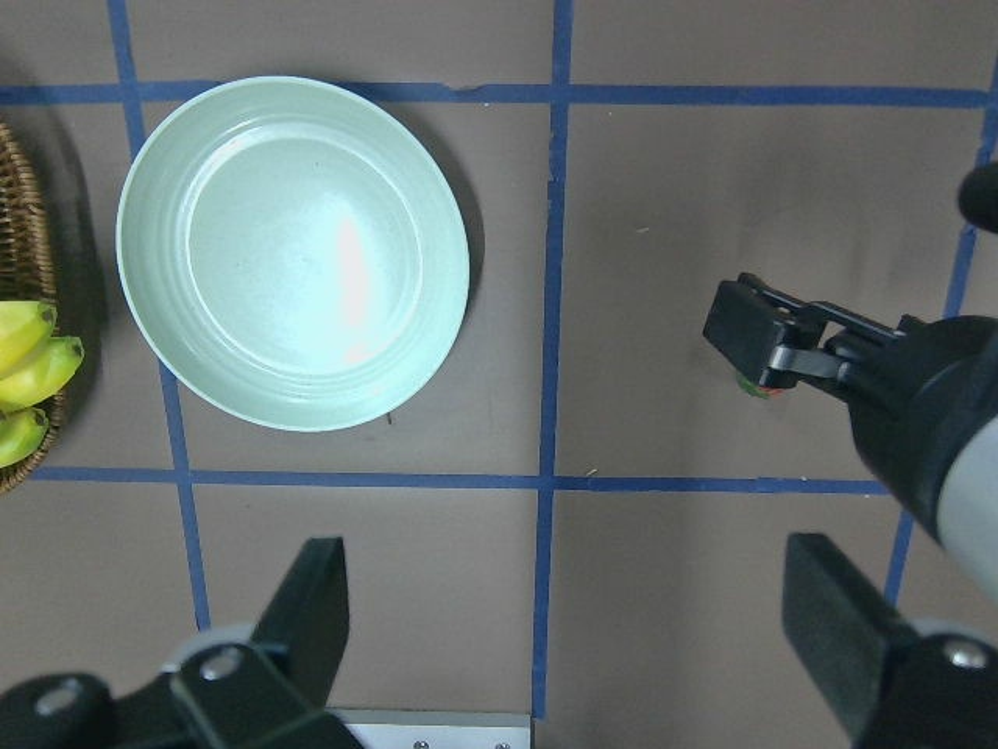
For the next grasp on the plate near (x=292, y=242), shift left or shift right?
A) left
B) right
Answer:
A
Along the tool's pointing axis, how far past the tip is the plate?
A) 16 inches
B) 11 inches
Answer:
B
How far do you have to raise or lower the gripper, in its own frame, to point straight at the plate?
A) down: 2 inches
B) up: 2 inches
Answer:
B
